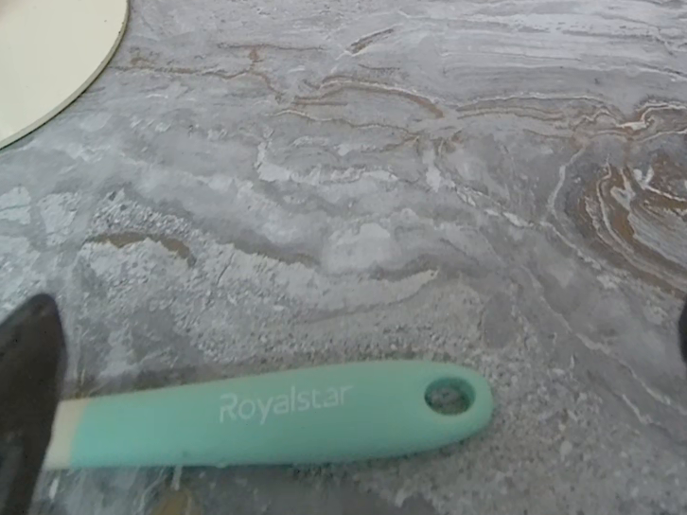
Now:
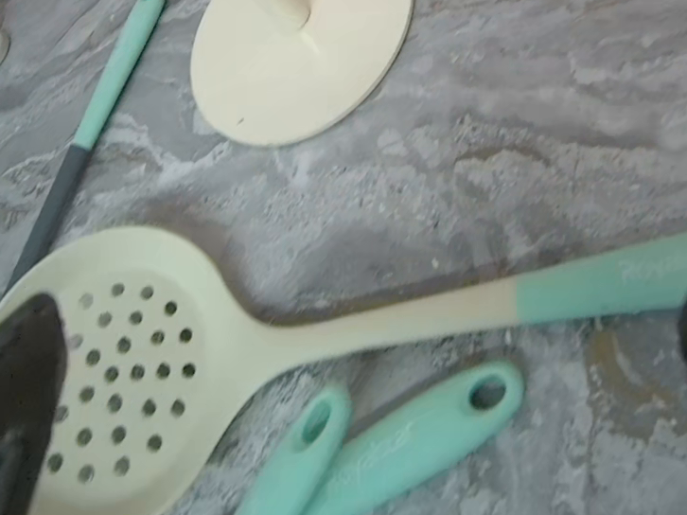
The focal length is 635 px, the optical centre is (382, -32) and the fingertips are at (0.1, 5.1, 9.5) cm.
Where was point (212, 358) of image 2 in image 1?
out of view
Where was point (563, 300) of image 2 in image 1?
[136, 439]
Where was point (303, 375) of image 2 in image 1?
out of view
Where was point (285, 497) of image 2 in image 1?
out of view
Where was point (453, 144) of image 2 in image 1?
[91, 221]
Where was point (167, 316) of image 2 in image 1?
out of view
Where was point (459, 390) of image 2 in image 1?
out of view
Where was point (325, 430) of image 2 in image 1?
out of view
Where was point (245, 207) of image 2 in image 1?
out of view
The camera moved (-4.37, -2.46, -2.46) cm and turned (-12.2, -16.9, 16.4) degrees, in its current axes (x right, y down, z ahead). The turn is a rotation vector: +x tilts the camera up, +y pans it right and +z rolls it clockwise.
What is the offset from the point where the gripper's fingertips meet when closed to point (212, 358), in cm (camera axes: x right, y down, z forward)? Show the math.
In image 1: out of view, so can't triangulate
Depth by eye ≈ 27.1 cm
Right of the camera ≈ -7.2 cm
Down from the camera ≈ 15.5 cm
From the fingertips = (right, down, depth) − fingertips = (-7.2, 15.5, 27.1) − (0.1, 5.1, 9.5) = (-7.3, 10.4, 17.6) cm
Would closing now pinch that exact spot? no
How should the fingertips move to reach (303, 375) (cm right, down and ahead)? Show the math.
In image 1: out of view, so can't triangulate
Depth by eye ≈ 25.4 cm
Right of the camera ≈ -3.1 cm
Down from the camera ≈ 15.2 cm
From the fingertips = (right, down, depth) − fingertips = (-3.1, 15.2, 25.4) − (0.1, 5.1, 9.5) = (-3.2, 10.1, 15.9) cm
Would closing now pinch that exact spot? no
